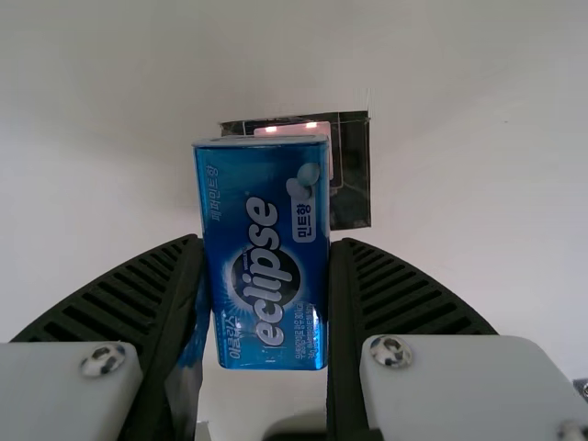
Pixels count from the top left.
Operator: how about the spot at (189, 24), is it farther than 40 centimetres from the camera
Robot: no
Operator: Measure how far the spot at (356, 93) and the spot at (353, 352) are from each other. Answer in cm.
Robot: 12.5
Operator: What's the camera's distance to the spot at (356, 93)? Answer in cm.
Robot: 16.5
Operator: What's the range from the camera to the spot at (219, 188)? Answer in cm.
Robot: 10.2
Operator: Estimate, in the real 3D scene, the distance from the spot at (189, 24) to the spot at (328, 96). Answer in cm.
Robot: 6.7
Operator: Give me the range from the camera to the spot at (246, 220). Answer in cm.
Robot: 10.4
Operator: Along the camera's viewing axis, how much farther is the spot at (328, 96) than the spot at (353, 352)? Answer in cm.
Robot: 9.1
